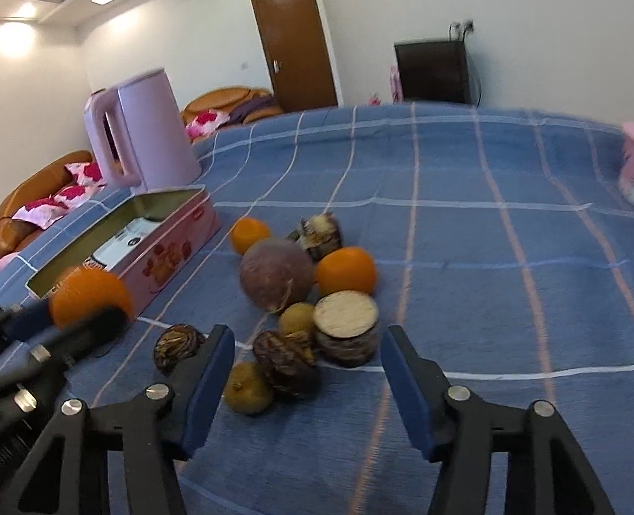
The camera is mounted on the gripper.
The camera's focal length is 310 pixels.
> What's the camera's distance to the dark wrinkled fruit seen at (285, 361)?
roughly 13.7cm
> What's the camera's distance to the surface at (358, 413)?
roughly 13.7cm
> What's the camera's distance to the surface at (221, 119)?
roughly 314.5cm
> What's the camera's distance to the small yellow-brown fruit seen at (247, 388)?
roughly 13.8cm
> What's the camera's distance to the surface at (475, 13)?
roughly 105.8cm
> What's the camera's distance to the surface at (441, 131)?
roughly 36.8cm
